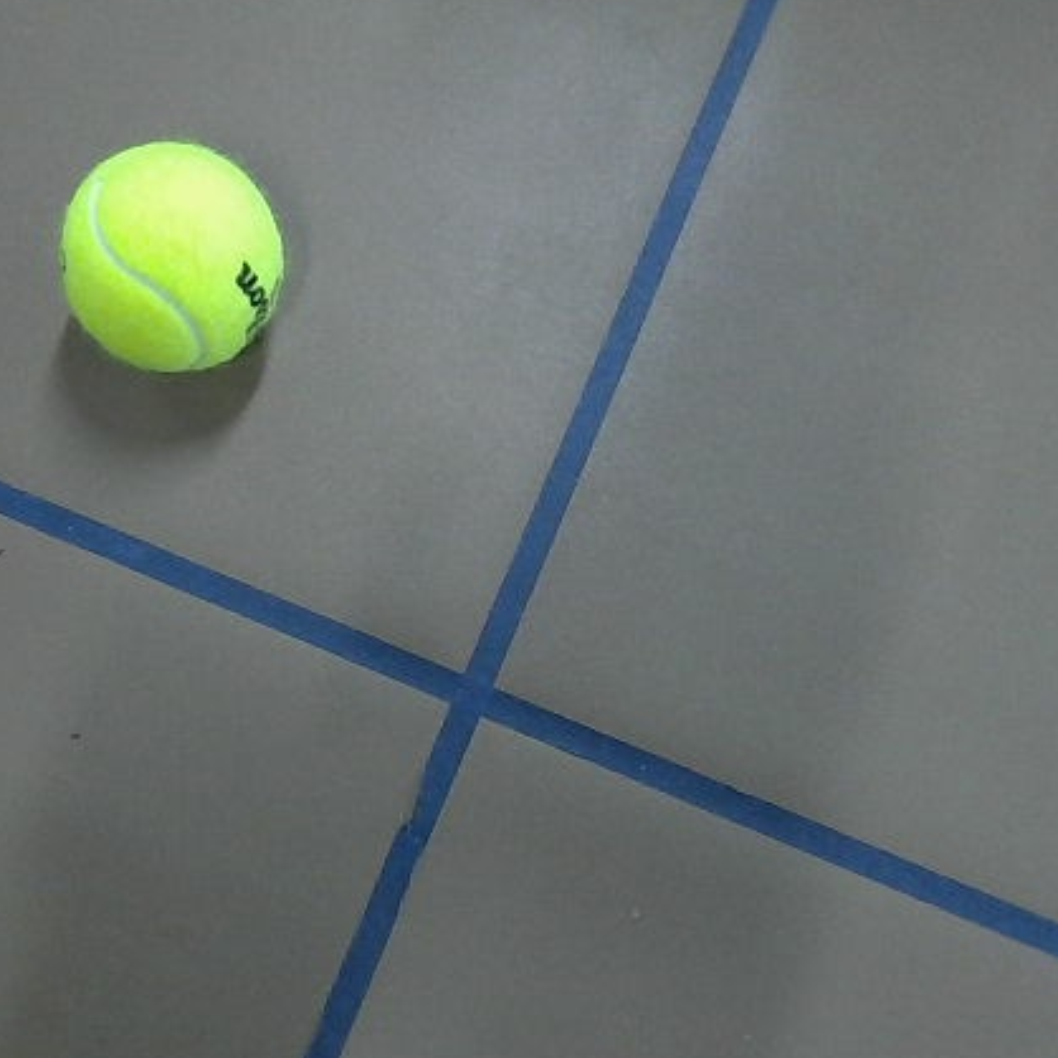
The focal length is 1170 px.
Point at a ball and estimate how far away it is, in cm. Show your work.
Pixel: (170, 236)
Opposite edges: (173, 143), (173, 370)
Apparent size = 370 - 143 = 227 px
Physical size: about 6.5 cm
Depth = focal length * physical size / apparent size = 1170 * 6.5 / 227 = 33.5 cm
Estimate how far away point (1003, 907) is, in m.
0.365
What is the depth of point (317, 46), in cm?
41.3
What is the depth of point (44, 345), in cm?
38.7
